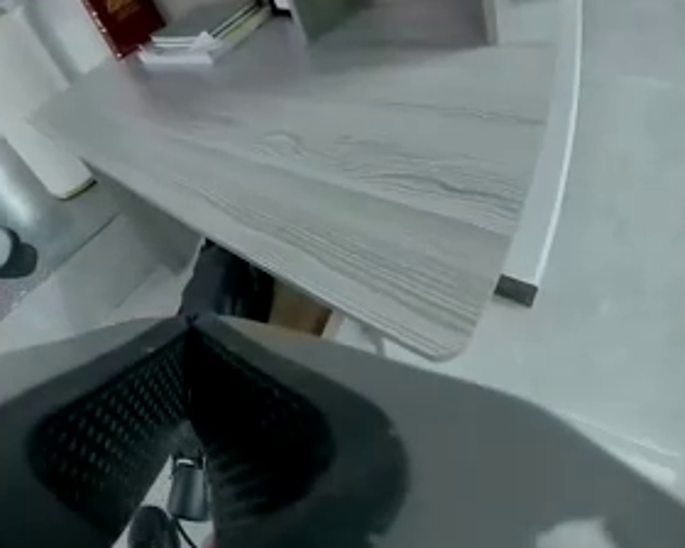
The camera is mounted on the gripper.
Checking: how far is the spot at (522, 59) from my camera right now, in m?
Looks like 0.339 m.

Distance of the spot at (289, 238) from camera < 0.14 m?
No

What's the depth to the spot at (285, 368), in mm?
93 mm.

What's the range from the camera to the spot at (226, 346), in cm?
About 9.8 cm.

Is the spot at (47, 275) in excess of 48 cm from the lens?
Yes

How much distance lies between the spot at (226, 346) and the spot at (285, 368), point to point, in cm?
About 1.7 cm apart.

